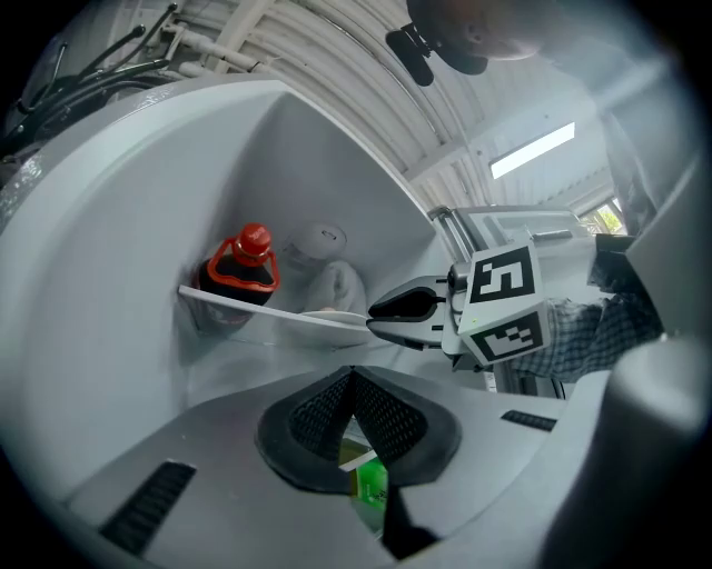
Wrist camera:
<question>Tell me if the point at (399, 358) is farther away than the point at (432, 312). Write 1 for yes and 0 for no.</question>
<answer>1</answer>
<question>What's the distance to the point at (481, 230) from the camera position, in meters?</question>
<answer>about 0.318m</answer>
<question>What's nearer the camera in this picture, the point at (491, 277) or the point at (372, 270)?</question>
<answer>the point at (491, 277)</answer>
